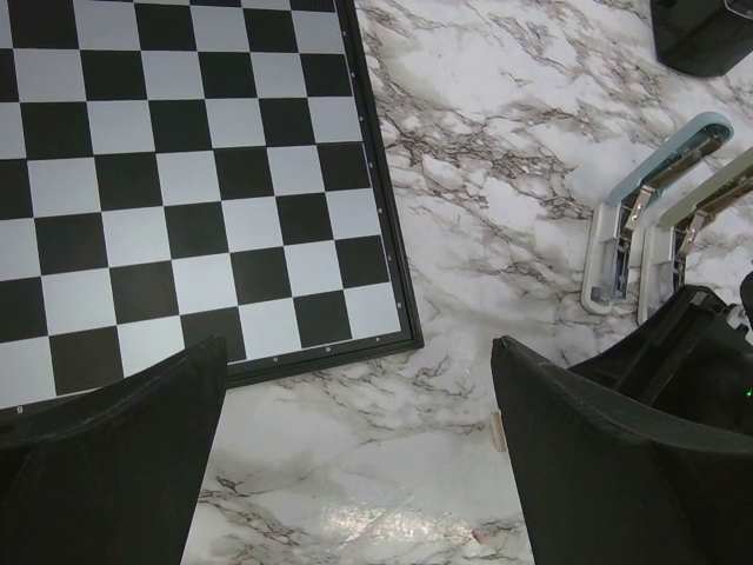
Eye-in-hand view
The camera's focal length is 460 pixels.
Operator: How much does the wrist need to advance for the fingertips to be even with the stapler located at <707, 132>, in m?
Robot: 0.227 meters
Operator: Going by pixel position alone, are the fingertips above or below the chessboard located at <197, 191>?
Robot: below
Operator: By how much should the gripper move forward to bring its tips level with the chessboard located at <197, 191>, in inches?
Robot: 6.3 inches
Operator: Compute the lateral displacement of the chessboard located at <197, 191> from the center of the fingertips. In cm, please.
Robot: 11.3 centimeters left
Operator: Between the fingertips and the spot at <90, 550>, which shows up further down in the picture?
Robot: the spot at <90, 550>
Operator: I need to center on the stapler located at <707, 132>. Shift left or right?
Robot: right
